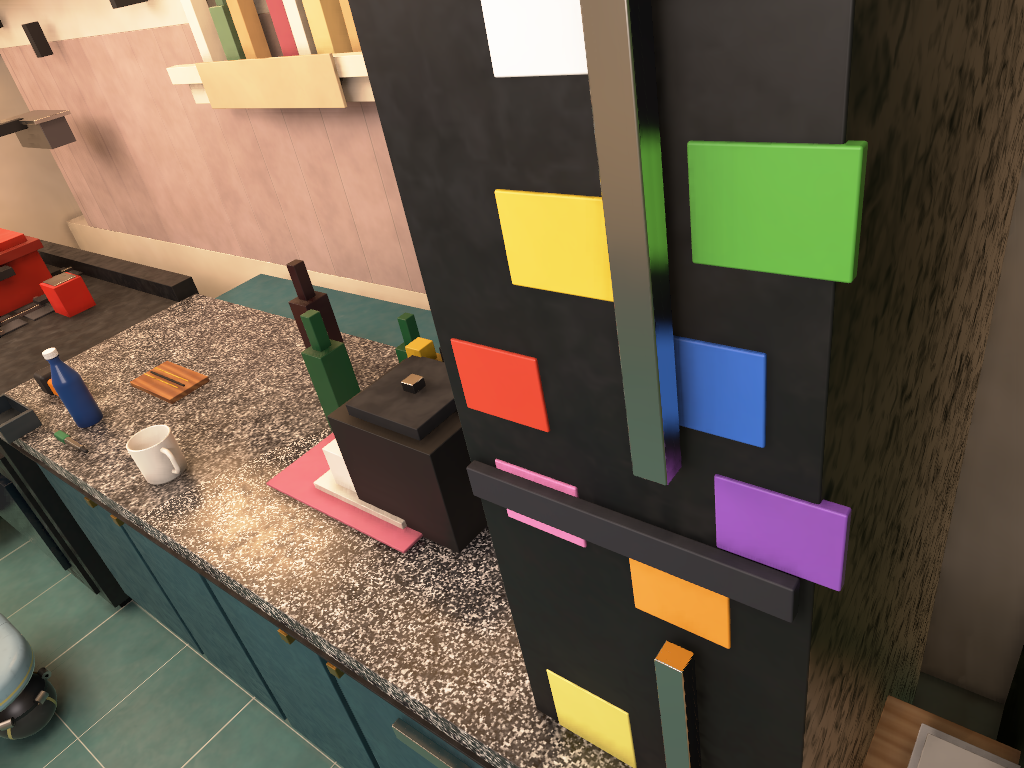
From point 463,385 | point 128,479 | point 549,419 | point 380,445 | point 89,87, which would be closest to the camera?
point 549,419

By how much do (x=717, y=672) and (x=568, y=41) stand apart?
1.913ft

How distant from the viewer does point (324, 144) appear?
2248 millimetres

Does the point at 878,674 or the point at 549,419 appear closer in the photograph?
the point at 549,419

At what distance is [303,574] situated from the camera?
1.33 meters

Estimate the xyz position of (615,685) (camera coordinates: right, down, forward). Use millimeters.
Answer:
(120, 351, 856)

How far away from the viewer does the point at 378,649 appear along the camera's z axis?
3.819 ft

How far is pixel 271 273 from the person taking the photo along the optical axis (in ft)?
9.39

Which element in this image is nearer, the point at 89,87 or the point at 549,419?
the point at 549,419

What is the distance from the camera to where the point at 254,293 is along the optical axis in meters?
2.60

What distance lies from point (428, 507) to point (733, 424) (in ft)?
2.71

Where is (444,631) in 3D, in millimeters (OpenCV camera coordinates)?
(-107, 394, 1171)

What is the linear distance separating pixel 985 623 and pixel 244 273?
107.57 inches

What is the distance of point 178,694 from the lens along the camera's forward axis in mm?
2275

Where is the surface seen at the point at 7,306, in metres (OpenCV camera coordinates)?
(-1.863, -0.286, 2.719)

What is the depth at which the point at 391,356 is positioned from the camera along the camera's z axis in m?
1.95

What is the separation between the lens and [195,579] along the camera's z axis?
1758 millimetres

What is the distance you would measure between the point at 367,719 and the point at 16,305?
2.22 meters

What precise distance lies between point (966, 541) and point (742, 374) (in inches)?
57.15

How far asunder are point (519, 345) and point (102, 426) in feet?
5.49

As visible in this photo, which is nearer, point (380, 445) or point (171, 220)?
point (380, 445)

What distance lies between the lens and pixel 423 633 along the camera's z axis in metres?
1.18

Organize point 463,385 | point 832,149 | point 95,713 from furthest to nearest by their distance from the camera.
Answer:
1. point 95,713
2. point 463,385
3. point 832,149
